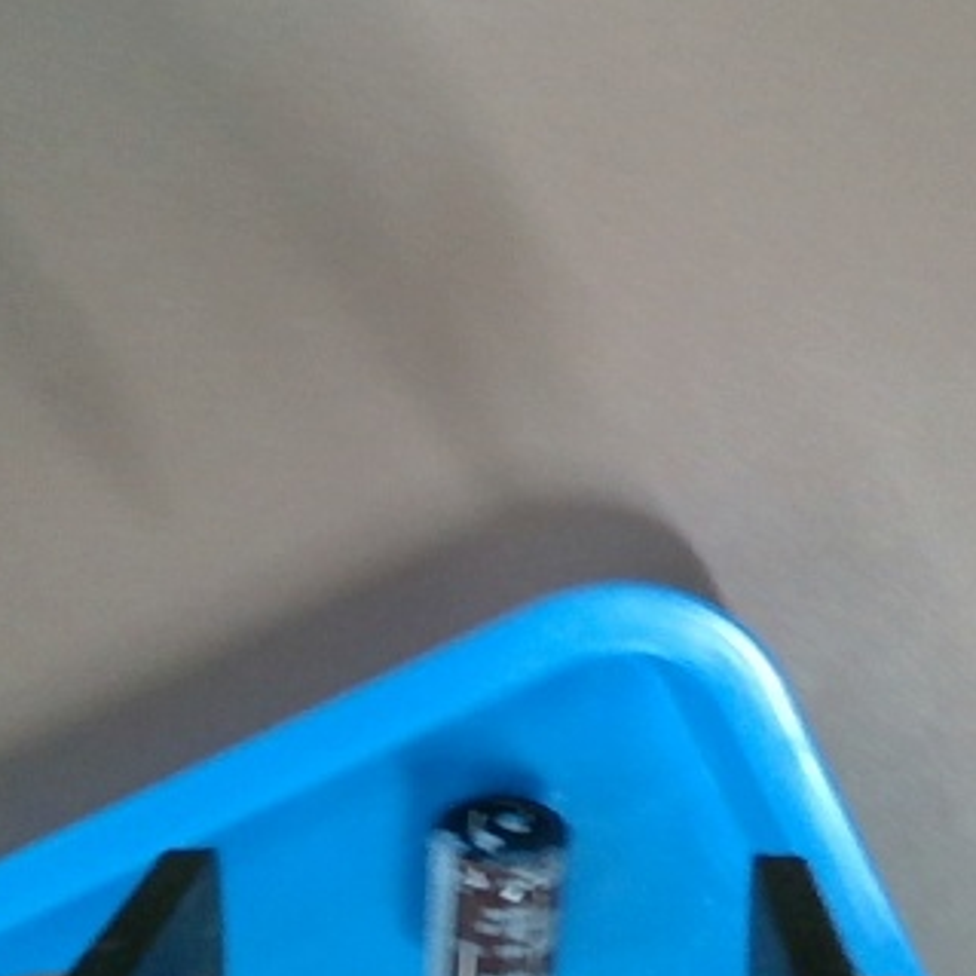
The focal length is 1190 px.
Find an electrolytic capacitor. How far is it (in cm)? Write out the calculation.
Location: (497, 855)
Endpoints: (430, 918), (559, 922)
Span in pixels = sqrt((559 - 430)^2 + (922 - 918)^2) = 129 px
True span ≈ 2.7 cm
Distance from the camera = focal length * true span / span in pixels = 1190 * 2.7 / 129 = 24.9 cm
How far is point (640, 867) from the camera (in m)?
0.279
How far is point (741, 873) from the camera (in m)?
0.281
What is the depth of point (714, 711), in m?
0.245
